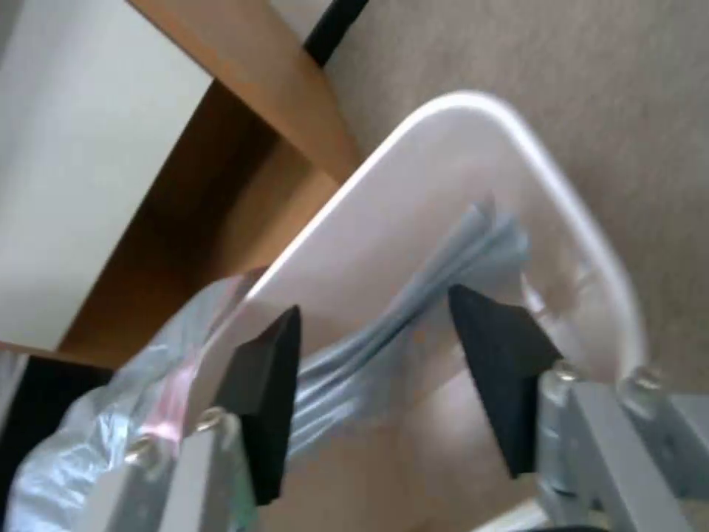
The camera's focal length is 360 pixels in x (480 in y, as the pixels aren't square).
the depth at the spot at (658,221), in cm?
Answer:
35.6
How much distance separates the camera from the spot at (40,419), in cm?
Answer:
48.0
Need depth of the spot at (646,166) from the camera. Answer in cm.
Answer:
36.9
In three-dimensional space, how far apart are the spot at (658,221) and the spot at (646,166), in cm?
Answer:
4.6
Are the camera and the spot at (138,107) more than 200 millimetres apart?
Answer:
yes
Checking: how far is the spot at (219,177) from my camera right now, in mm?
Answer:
715
